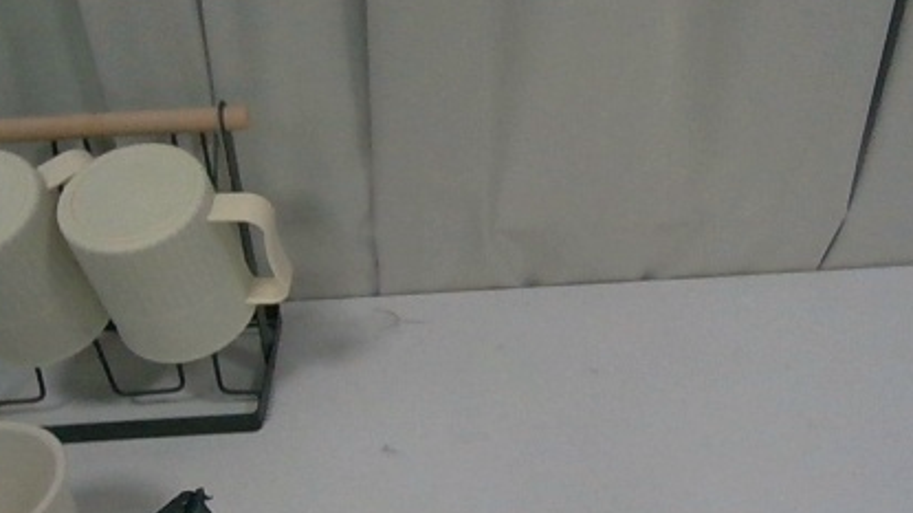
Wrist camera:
Tool tip moves 61 cm along its heading. Still short of the cup at pixel [148, 232] afterwards?
a: No
b: Yes
a
Is the cup at pixel [148, 232] left or right of the robot hand?
a: right
b: left
b
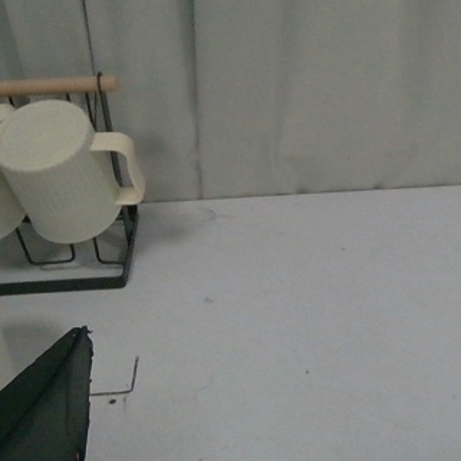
Tool tip moves 15 cm along its heading. Still short of the cup at pixel [50, 155] afterwards?
a: No
b: Yes
b
Is the cup at pixel [50, 155] left or right of the robot hand?
a: left
b: right
a
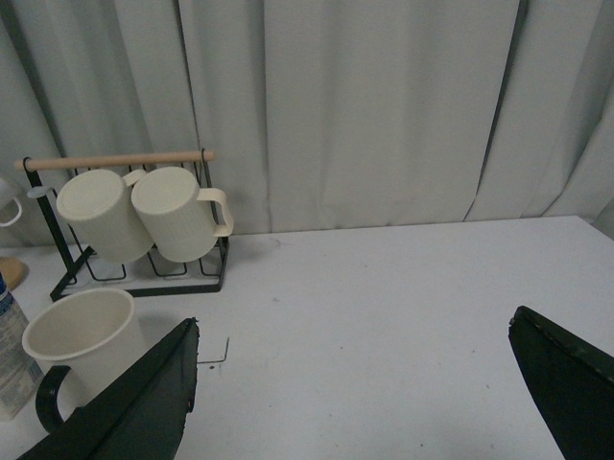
Tool tip moves 10 cm along its heading. Still short of the cup at pixel [174, 208] afterwards?
a: No
b: Yes
b
Is the cup at pixel [174, 208] left or right of the robot hand?
a: left
b: right
a
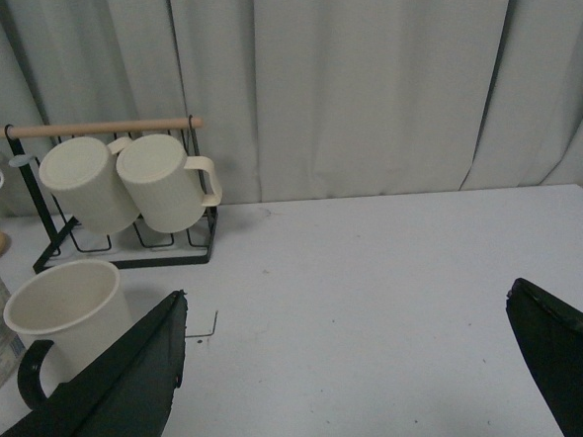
Tool tip moves 50 cm along its heading. Still short of the cup at pixel [158, 175] afterwards?
a: No
b: Yes
a
Is the cup at pixel [158, 175] left or right of the robot hand?
a: left
b: right
a
